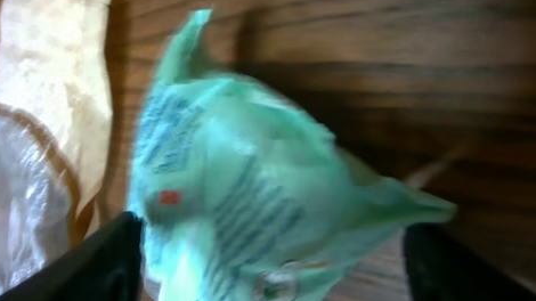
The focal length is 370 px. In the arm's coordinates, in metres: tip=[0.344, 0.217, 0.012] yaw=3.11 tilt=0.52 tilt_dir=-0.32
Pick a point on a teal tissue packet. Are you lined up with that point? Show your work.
Teal tissue packet: at (265, 206)
Going straight down, the gripper lands at: (282, 233)
Gap right in the image ≈ 0.003 m
Gap up in the image ≈ 0.015 m
Image right, in the arm's axes = (cos(yaw), sin(yaw)) = (cos(3.11), sin(3.11)) = (-1.000, 0.032)
Image up, in the arm's axes = (-sin(yaw), cos(yaw)) = (-0.032, -1.000)
Move = gap right × image right + gap up × image up = 0.003 × (-1.000, 0.032) + 0.015 × (-0.032, -1.000) = (-0.003, -0.015) m
New position = tip + move = (0.344, 0.217) + (-0.003, -0.015) = (0.341, 0.202) m
Length of the move = √((-0.003)² + (-0.015)²) = 0.015 m
Lined up (within 0.02 m)? 0.015 < 0.02, so yes
